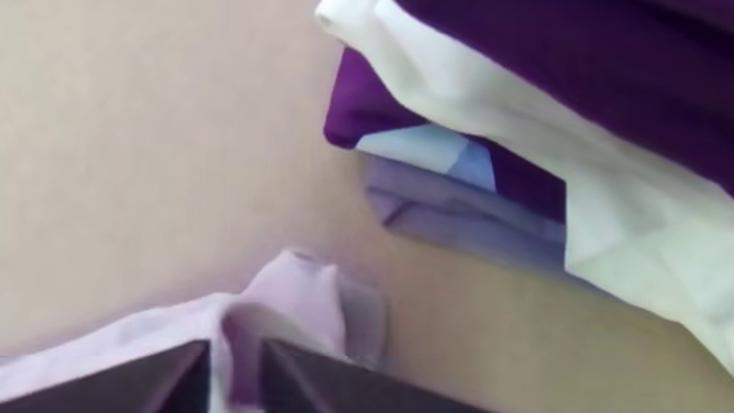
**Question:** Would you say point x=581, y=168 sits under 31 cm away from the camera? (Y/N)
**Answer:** Y

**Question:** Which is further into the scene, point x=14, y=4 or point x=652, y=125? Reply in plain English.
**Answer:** I'd go with point x=14, y=4.

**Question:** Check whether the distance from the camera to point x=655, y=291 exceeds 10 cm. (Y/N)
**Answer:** Y

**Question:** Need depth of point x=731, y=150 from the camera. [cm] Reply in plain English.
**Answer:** Close to 10.3 cm.

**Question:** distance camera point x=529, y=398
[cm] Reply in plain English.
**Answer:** Its depth is about 22.3 cm.

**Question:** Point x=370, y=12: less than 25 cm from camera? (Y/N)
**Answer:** Y

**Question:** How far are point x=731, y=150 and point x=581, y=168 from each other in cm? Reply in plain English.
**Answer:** My estimate is 7.6 cm.

